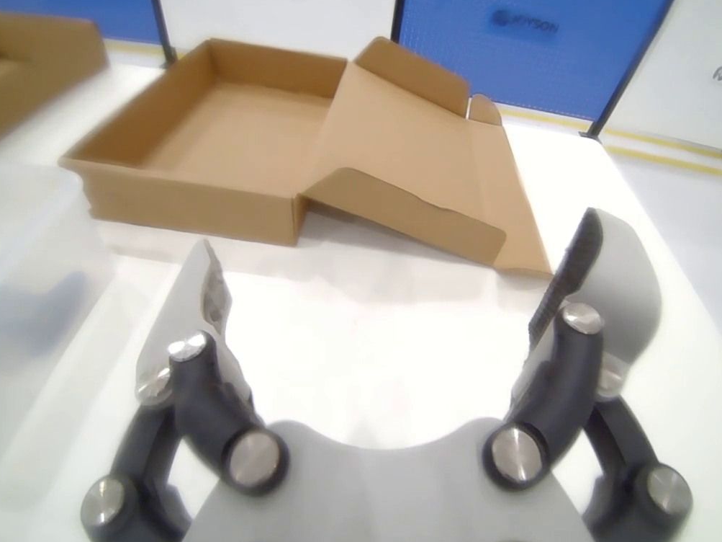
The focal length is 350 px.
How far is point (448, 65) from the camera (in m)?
2.246
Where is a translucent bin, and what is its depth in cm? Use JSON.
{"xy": [25, 254], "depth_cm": 19.9}
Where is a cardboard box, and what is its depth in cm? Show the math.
Pixel: (242, 135)
Opposite edges: (116, 116), (513, 162)
Size in the image = sqrt((513 - 116)**2 + (162 - 116)**2) = 400 px
True size ~ 49.0 cm
Distance from the camera = focal length * true size / size in the image = 350 * 49.0 / 400 = 42.9 cm
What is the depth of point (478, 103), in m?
0.563
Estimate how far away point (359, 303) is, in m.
0.311
